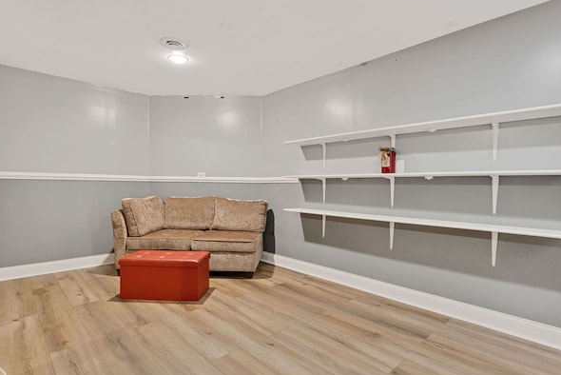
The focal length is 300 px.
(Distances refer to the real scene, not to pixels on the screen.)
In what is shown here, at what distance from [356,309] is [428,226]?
3.21ft

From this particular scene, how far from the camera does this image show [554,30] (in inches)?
83.8

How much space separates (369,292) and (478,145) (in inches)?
66.4

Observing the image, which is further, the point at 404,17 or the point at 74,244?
the point at 74,244

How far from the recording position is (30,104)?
11.6 ft

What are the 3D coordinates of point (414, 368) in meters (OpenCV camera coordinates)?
(0.80, 1.08, 1.81)

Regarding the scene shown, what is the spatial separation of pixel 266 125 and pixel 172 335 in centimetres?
298

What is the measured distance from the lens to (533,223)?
217cm

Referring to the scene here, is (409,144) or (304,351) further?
(409,144)

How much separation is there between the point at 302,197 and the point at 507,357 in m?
2.44

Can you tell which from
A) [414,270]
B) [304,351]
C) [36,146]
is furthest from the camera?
[36,146]

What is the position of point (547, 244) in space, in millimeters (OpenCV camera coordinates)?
(1880, 399, 2133)

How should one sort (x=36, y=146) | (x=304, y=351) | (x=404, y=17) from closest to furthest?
(x=304, y=351) < (x=404, y=17) < (x=36, y=146)

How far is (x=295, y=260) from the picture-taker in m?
3.87

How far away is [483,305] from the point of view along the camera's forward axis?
2.40 m

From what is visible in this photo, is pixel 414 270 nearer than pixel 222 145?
Yes

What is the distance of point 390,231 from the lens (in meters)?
2.95

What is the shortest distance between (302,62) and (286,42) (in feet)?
1.60

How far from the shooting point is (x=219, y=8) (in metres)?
2.29

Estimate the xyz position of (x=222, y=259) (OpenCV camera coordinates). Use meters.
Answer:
(-0.67, 0.83, 3.50)

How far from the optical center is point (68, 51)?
9.92 ft

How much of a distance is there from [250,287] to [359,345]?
141 centimetres

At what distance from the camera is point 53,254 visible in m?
3.69
